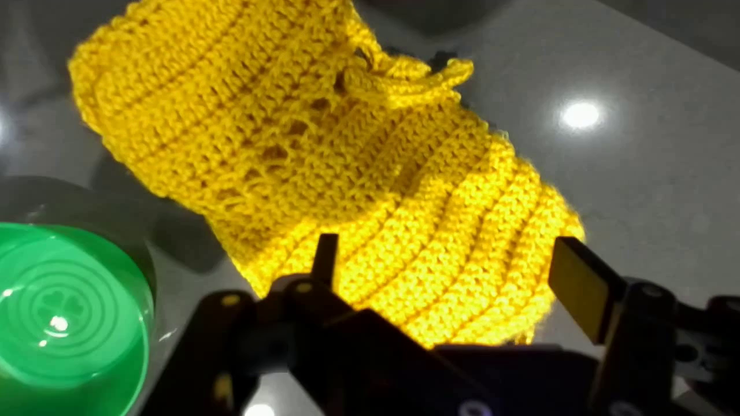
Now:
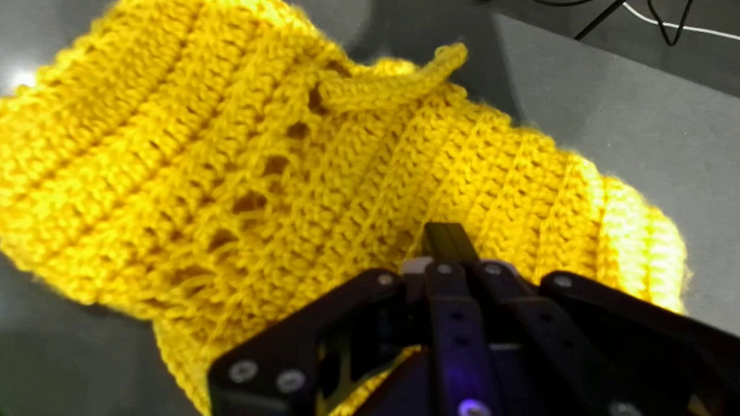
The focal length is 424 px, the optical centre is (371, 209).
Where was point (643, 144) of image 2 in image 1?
[613, 99]
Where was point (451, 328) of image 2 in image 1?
on the gripper
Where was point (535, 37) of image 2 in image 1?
out of view
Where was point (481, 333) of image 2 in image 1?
on the gripper
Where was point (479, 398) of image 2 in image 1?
on the gripper
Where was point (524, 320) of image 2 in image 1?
on the gripper
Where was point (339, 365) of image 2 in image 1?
on the gripper
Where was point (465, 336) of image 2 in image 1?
on the gripper
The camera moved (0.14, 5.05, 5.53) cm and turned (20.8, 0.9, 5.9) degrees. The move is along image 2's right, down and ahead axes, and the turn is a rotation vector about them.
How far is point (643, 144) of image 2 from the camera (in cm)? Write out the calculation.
In image 1: (613, 99)
Lens distortion: small
With the camera's turn undone = (613, 99) rotated by (-20.8, -0.9, -5.9) degrees = (592, 233)
Disparity in y = 233 - 144 = 89 px
Pixels from centre = 233 - 209 = 24 px
Depth = (focal length · move down - pixels from centre · move ahead) / disparity = (424 · 5.05 - 24 · 5.53) / 89 = (2141.2 - 132.72) / 89 = 2008.48 / 89 = 22.6 cm
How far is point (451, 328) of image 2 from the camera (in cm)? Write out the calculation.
In image 1: it moves with the camera, so can't triangulate
Depth ≈ 9.3 cm
